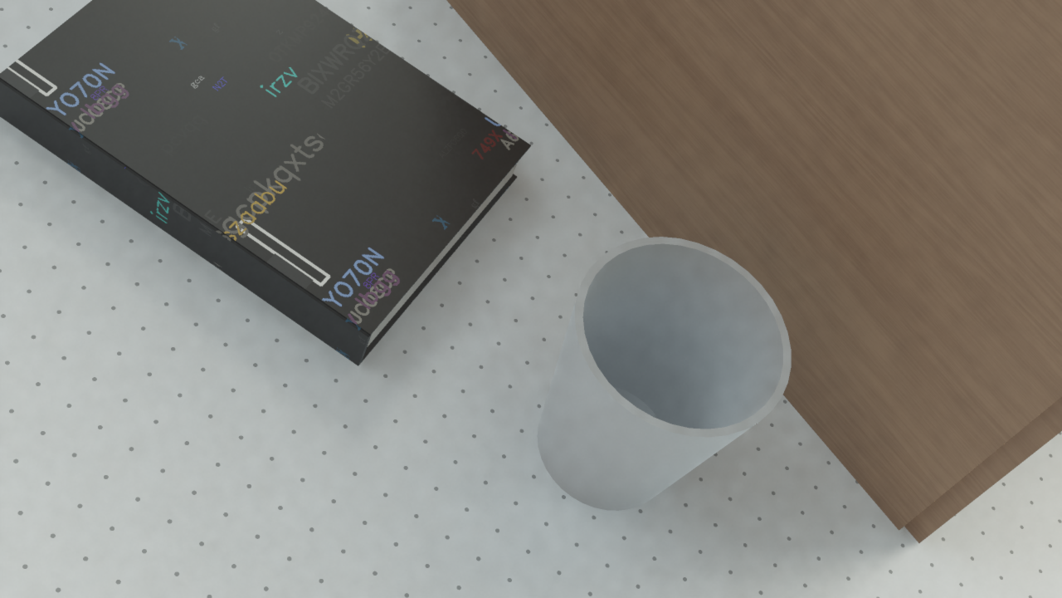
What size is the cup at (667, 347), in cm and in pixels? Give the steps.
True size ~ 10.4 cm
Opposite edges: (538, 441), (758, 283)
Size in the image = sqrt((758 - 538)**2 + (441 - 283)**2) = 271 px
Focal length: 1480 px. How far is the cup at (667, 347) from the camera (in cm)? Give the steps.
Depth = focal length * true size / size in the image = 1480 * 10.4 / 271 = 56.8 cm
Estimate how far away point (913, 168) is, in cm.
50.9
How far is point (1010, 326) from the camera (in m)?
0.51
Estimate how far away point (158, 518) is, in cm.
51.8
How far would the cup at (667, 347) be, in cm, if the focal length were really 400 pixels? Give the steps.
Depth = focal length * true size / size in the image = 400 * 10.4 / 271 = 15.4 cm
